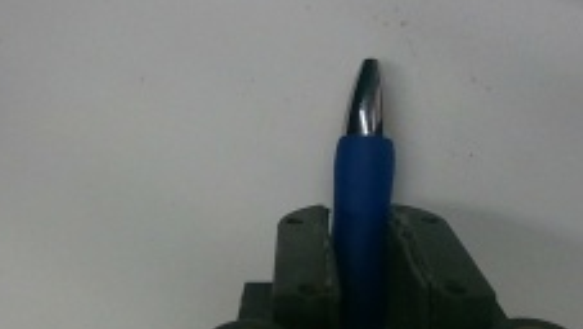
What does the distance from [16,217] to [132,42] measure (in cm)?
5.3

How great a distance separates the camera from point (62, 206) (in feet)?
0.449

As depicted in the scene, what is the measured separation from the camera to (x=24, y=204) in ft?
0.462

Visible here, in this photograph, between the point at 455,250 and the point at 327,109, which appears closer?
the point at 455,250

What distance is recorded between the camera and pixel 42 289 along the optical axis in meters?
0.135

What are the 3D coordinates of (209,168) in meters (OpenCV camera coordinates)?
(-0.018, 0.001, 0.125)

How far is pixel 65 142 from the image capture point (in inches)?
5.49

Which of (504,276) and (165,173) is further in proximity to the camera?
(165,173)

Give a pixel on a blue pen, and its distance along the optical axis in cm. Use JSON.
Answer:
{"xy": [360, 188], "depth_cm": 8.9}

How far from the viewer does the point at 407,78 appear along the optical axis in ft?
0.372

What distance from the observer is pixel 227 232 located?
0.398 feet

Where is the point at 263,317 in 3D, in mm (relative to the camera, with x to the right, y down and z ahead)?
(-4, 22, 78)

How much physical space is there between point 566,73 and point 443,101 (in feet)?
0.074

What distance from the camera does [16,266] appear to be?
13.9 centimetres

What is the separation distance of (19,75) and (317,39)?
80 millimetres

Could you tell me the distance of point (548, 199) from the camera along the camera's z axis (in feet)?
0.331

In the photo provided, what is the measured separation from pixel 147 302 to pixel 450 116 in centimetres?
7.7
